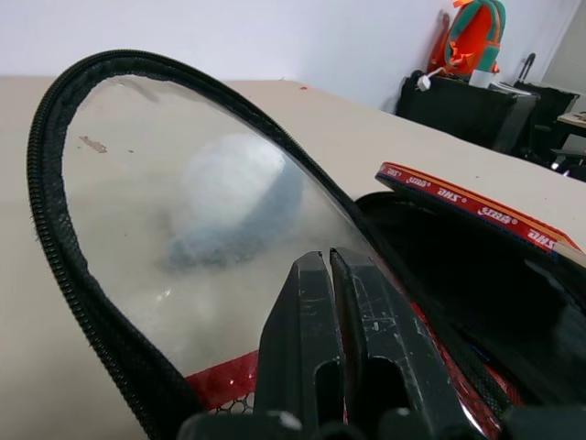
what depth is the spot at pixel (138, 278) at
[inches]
7.0
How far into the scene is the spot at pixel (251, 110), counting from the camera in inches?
7.1
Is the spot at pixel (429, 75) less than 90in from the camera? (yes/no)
Yes
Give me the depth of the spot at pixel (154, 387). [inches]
3.2
